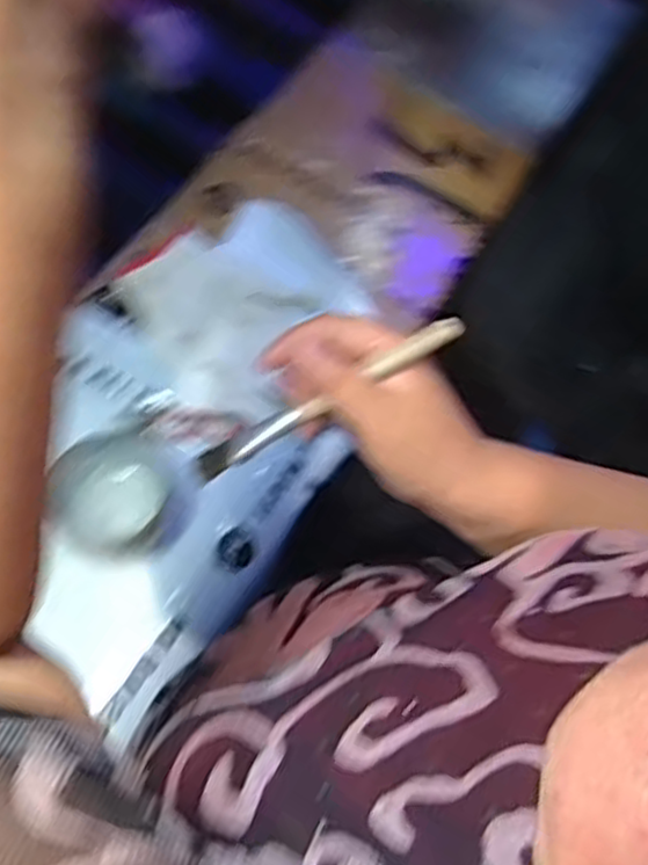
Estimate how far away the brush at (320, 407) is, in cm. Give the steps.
Opposite edges: (199, 470), (463, 322)
Actual size across the line of sight ≈ 15.7 cm
Size in pixels = √((463 − 199)² + (470 − 322)²) = 303 px
Focal length ≈ 820 px
Depth = focal length × actual size ÷ size in pixels = 820 × 15.7 ÷ 303 = 42.5 cm
